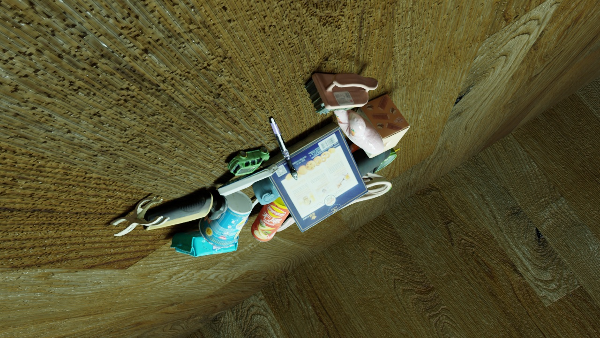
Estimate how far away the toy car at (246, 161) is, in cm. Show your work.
Edges: (227, 166), (269, 156)
Real size across the view: about 8.3 cm
Size in pixels = sqrt((269 - 227)^2 + (166 - 156)^2) = 43 px
Focal length: about 430 px
Distance = focal length * real size / size in pixels = 430 * 8.3 / 43 = 83.0 cm
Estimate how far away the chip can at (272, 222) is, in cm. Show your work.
Edges: (282, 200), (255, 238)
Real size across the view: about 12.4 cm
Size in pixels = sqrt((282 - 255)^2 + (238 - 200)^2) = 47 px
Distance = focal length * real size / size in pixels = 430 * 12.4 / 47 = 113.4 cm
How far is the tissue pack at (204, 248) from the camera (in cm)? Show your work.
Edges: (173, 235), (236, 250)
Real size across the view: about 15.1 cm
Size in pixels = sqrt((236 - 173)^2 + (250 - 235)^2) = 65 px
Distance = focal length * real size / size in pixels = 430 * 15.1 / 65 = 99.9 cm
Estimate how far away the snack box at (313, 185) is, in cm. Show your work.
Edges: (280, 197), (351, 153)
Real size across the view: about 18.2 cm
Size in pixels = sqrt((351 - 280)^2 + (197 - 153)^2) = 84 px
Distance = focal length * real size / size in pixels = 430 * 18.2 / 84 = 93.2 cm
